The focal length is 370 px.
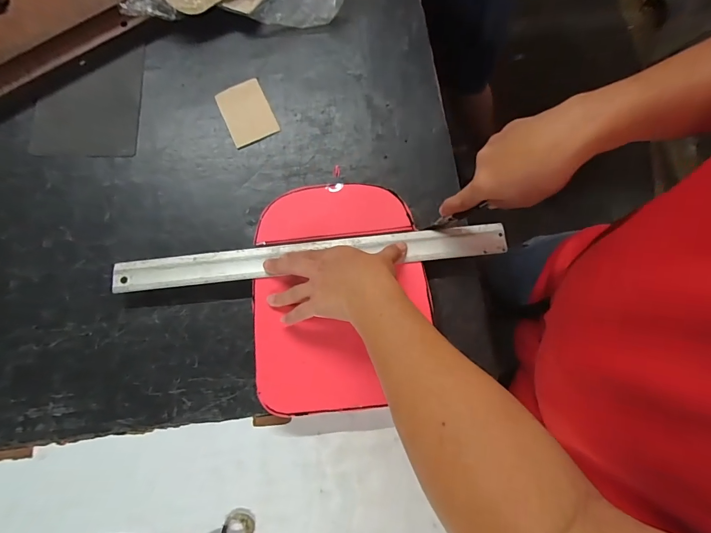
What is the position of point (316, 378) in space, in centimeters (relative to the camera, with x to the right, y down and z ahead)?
(-4.7, 13.2, 43.4)

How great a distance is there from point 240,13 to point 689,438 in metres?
0.653

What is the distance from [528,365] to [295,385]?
29.1 centimetres

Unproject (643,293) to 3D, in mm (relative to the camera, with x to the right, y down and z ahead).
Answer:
(179, 17, 227)

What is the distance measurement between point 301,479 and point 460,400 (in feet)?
1.019

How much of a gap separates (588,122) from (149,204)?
52.5 centimetres

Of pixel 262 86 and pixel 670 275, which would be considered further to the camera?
pixel 262 86

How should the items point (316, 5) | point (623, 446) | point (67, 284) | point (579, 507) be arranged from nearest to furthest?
point (579, 507) → point (623, 446) → point (67, 284) → point (316, 5)

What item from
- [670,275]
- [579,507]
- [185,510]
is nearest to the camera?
[579,507]

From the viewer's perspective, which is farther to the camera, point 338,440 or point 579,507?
point 338,440

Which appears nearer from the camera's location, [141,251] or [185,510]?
[185,510]

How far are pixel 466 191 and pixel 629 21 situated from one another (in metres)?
1.682

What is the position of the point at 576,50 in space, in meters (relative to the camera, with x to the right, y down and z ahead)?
(0.849, -0.827, 1.405)

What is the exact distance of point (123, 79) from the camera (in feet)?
1.789

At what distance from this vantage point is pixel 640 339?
0.681 feet

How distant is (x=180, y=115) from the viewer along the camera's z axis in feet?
1.766

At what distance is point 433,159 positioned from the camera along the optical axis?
0.520 metres

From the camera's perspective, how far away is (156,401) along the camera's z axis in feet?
1.502

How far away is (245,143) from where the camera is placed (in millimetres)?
523

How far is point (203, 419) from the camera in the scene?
0.453 meters

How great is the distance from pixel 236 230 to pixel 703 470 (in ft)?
1.576

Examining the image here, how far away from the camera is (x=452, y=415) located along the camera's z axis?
215mm

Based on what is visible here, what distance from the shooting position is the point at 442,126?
53.8 centimetres
